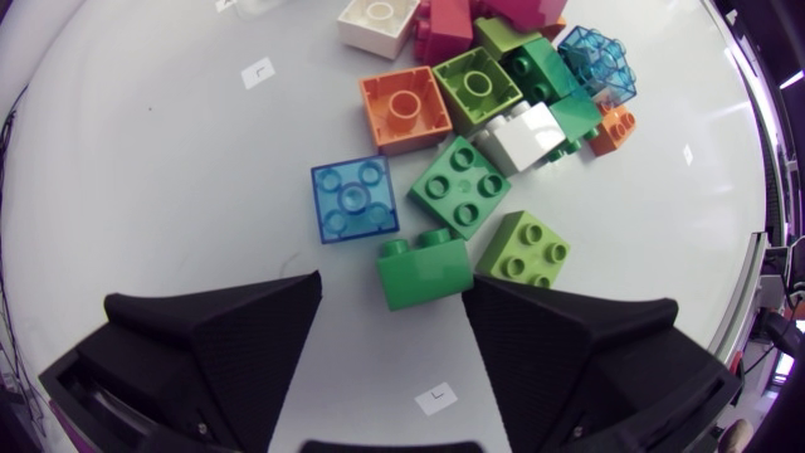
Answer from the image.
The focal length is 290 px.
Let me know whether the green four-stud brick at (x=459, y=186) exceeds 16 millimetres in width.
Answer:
Yep.
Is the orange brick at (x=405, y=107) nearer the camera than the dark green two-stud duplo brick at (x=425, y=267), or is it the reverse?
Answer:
The dark green two-stud duplo brick.
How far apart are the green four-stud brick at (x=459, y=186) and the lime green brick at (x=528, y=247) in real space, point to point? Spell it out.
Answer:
Forty-one millimetres.
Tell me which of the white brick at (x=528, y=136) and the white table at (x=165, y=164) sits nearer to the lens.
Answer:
The white brick.
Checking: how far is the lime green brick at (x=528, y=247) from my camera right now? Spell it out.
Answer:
One hundred twelve millimetres.
